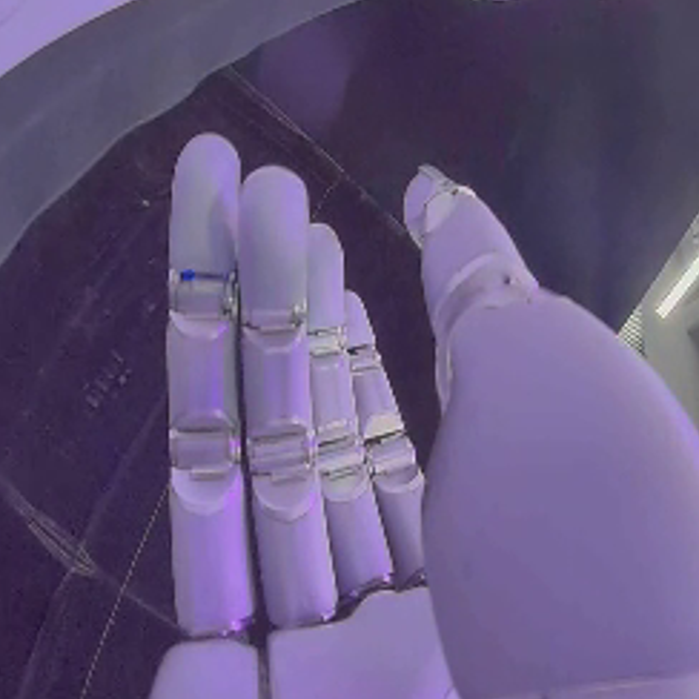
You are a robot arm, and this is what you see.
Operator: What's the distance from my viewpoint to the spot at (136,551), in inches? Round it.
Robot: 25 in, roughly.
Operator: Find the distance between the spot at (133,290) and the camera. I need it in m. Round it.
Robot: Roughly 0.70 m.
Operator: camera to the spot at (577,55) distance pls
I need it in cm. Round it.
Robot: That's 66 cm.
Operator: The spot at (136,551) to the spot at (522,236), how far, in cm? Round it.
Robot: Approximately 105 cm.
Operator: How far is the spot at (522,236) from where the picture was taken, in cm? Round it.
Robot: Roughly 95 cm.
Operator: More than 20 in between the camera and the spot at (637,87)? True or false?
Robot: True
